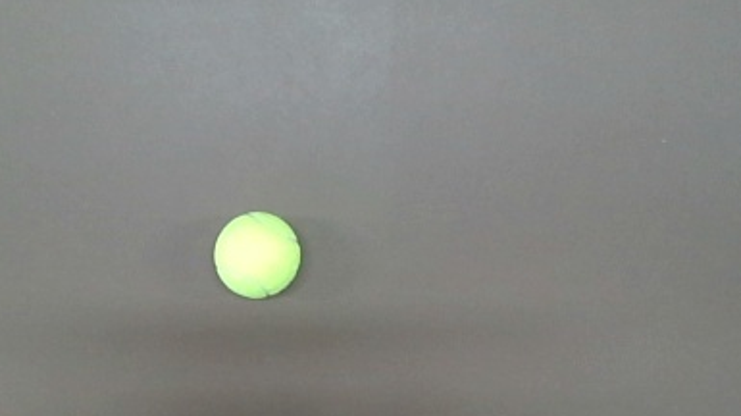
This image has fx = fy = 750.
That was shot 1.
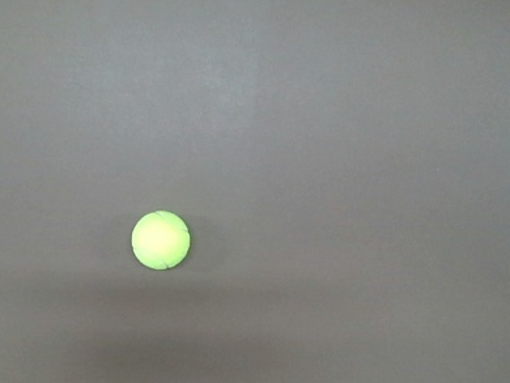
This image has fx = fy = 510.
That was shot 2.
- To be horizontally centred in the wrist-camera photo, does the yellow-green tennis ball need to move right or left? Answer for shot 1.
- Right.
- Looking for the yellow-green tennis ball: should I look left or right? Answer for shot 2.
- Left.
